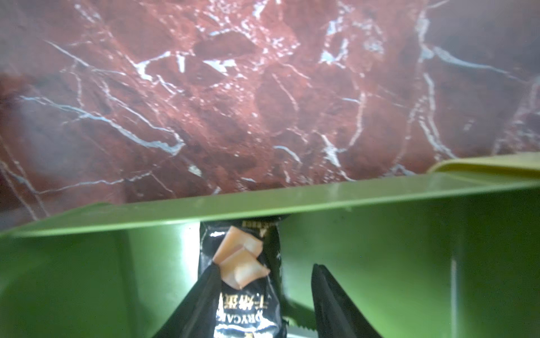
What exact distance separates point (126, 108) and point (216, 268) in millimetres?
96

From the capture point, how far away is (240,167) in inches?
4.42

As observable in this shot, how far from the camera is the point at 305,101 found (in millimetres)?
110

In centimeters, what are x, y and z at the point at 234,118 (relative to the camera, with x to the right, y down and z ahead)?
(-1.8, -2.6, 11.0)

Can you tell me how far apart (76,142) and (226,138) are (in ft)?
0.284

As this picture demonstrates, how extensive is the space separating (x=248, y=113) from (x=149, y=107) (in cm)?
5.7

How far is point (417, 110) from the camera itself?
111mm

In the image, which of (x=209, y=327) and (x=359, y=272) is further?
(x=359, y=272)

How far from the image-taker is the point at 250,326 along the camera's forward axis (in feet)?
0.309

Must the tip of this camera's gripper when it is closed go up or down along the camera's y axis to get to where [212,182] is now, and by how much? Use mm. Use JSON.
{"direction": "up", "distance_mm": 42}

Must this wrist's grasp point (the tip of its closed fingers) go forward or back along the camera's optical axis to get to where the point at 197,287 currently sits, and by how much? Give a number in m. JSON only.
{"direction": "back", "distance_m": 0.018}

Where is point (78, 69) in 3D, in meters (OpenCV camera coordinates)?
(-0.105, -0.051, 0.106)

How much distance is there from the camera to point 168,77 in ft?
0.351

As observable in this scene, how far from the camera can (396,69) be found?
10.9 centimetres

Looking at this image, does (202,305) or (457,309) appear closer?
(202,305)

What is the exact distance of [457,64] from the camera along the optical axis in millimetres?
109

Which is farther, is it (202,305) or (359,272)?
(359,272)

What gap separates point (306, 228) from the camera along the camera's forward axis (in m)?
0.110

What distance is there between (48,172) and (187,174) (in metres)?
0.081

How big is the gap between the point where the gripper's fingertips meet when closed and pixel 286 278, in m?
0.024

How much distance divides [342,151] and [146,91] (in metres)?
0.118

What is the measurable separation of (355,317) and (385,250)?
6.3cm

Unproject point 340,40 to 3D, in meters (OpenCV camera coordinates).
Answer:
(0.043, -0.066, 0.107)

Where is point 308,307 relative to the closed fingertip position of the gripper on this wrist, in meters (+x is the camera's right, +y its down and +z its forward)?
(0.025, 0.028, 0.018)

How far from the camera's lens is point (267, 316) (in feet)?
0.307
